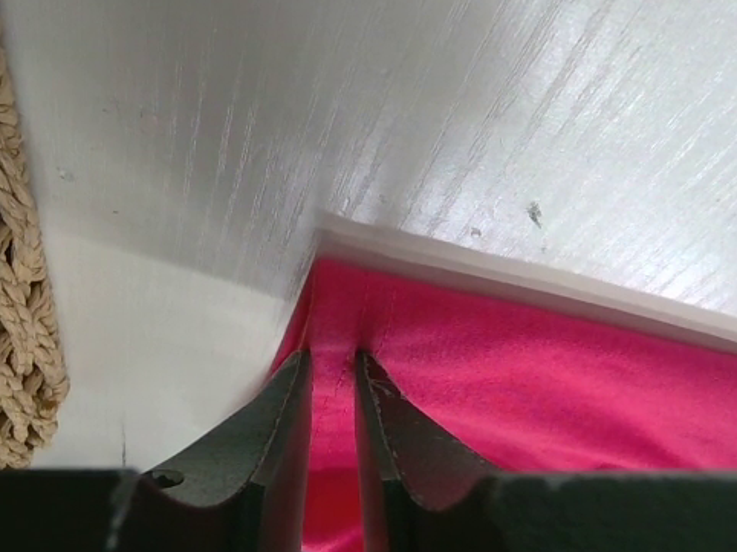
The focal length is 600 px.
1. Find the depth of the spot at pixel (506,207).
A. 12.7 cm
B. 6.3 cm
A
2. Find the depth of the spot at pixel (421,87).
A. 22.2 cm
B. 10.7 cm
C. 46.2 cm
B
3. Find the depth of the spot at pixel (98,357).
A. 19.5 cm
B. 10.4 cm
A
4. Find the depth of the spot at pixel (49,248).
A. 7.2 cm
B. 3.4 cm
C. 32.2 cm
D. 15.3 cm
D
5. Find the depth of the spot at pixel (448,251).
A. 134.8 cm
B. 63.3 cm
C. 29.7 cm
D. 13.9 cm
D
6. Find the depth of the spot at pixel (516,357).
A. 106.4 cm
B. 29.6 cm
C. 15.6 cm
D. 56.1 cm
C
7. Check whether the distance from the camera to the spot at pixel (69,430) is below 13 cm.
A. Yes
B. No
B
